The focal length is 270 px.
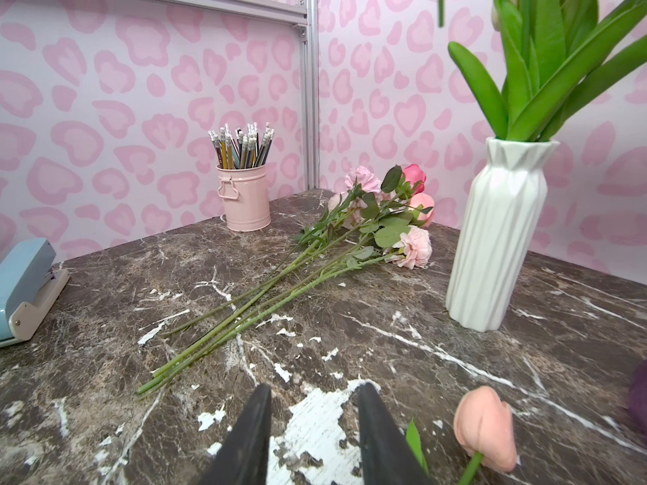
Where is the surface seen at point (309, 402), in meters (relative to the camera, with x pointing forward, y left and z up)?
(0.231, 0.013, -0.128)

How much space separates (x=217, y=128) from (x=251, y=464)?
2.208 feet

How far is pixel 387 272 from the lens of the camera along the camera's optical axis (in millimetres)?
404

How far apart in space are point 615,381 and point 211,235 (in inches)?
22.15

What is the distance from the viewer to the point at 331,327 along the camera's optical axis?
30.8 cm

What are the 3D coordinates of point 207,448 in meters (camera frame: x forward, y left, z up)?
(0.200, 0.087, -0.144)

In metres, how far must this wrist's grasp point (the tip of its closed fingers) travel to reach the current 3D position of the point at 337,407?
0.155

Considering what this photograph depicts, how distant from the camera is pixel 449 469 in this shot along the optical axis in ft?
0.631

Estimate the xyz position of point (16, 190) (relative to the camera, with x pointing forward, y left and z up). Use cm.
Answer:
(43.2, 51.6, 8.2)

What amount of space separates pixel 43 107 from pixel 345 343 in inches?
23.25

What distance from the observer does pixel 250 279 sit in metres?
0.389

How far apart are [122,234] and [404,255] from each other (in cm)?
56.4

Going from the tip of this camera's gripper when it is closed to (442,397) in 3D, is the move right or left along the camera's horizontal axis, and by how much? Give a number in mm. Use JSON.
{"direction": "right", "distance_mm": 105}

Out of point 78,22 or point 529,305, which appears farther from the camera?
point 78,22

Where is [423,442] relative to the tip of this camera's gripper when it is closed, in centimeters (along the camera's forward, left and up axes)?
(11.1, -7.8, -8.9)

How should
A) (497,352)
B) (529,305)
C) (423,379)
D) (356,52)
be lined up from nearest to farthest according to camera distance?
(423,379)
(497,352)
(529,305)
(356,52)

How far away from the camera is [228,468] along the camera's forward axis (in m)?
0.060

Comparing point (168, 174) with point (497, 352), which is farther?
point (168, 174)

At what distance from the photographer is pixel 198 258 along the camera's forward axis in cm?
44.2

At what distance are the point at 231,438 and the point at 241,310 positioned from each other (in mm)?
271

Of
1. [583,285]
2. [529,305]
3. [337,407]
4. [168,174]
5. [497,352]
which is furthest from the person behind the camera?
[168,174]

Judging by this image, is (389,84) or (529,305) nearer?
(529,305)

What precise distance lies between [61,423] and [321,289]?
276 mm

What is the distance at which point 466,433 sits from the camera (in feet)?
0.618

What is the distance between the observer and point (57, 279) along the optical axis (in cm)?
37.0

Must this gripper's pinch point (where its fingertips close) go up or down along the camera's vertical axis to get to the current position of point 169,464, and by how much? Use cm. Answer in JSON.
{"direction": "down", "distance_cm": 9.9}

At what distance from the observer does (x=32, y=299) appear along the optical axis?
0.310 metres
